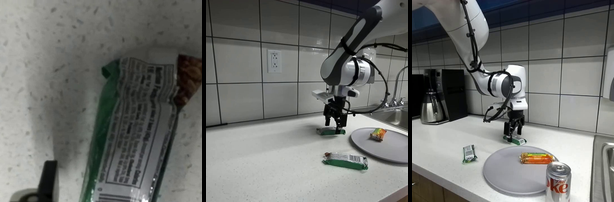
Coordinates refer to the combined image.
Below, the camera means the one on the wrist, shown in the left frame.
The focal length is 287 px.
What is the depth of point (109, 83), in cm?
14.8
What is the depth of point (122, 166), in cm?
14.9
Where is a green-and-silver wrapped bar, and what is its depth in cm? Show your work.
Position in the image: (129, 145)
Edges: (95, 123), (169, 149)
Size in pixels = sqrt((169 - 95)^2 + (149 - 123)^2) = 78 px
Physical size: about 4.1 cm
Distance = focal length * physical size / size in pixels = 287 * 4.1 / 78 = 15.1 cm
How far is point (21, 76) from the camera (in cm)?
15.6
